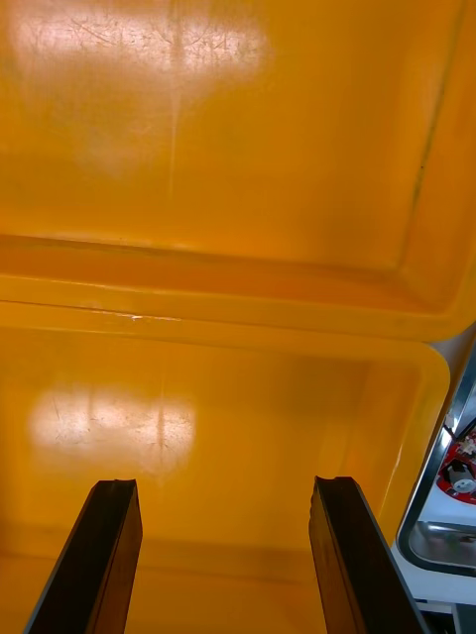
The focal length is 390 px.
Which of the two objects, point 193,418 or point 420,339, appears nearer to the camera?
point 420,339

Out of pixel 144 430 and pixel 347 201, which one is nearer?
pixel 347 201

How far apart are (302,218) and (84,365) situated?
7.41 inches

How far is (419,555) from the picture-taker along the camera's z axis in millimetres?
315

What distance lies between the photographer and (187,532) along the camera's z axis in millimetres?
348

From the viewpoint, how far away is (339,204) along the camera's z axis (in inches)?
9.57

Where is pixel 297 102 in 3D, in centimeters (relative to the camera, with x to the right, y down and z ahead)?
(4.0, -11.8, 22.3)

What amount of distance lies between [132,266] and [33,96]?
117 mm

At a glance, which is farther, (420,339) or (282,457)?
(282,457)

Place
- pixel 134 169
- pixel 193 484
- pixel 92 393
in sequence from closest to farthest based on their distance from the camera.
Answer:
pixel 134 169
pixel 92 393
pixel 193 484

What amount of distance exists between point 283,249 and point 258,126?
0.076m

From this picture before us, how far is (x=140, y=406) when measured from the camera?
0.301 meters

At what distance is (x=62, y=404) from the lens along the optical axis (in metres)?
0.303

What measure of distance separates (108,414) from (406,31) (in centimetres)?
31.7

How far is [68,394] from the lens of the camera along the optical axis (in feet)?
0.982

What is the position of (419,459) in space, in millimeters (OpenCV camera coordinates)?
(114, 90, 229)

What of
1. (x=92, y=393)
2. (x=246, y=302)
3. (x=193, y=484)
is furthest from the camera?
(x=193, y=484)

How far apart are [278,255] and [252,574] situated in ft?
0.992

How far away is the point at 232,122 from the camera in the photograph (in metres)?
0.229

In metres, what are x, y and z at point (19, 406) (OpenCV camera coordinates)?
(-0.165, 0.078, 0.305)

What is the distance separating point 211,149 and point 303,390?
18.0 centimetres

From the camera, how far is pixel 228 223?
9.83 inches

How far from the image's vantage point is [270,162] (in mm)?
236
